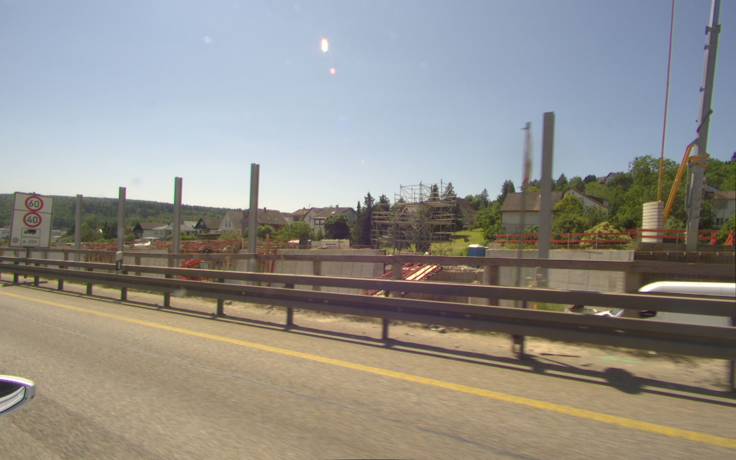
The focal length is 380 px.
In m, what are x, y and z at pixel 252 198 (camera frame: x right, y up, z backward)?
(-4.34, 1.38, -14.10)

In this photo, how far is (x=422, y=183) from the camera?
137 ft

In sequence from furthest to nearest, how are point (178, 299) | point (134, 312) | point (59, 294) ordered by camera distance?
point (59, 294)
point (178, 299)
point (134, 312)

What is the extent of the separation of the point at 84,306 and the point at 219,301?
3.58 meters

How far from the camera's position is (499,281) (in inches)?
257

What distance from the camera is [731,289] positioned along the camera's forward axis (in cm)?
1204

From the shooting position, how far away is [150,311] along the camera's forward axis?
814cm

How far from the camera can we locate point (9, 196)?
13.9 metres

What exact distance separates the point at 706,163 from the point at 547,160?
3317 cm

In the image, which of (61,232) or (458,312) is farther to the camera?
(458,312)

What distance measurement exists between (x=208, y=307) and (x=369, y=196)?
196ft

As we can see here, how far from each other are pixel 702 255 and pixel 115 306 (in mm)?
30097

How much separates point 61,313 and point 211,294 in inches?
132

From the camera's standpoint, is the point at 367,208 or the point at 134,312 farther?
the point at 367,208

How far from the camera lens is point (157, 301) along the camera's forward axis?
947cm

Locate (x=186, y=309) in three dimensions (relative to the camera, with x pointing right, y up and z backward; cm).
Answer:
(-412, -156, -851)

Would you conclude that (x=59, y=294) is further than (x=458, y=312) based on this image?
No

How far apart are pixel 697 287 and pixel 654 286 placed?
1157 millimetres

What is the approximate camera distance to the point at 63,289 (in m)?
11.8

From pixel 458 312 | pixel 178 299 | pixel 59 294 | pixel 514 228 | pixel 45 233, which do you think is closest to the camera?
pixel 178 299

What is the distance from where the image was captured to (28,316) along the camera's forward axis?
763cm

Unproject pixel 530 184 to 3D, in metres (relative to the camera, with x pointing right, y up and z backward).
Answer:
(2.22, 0.69, -5.16)

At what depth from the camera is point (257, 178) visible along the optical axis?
46.7ft
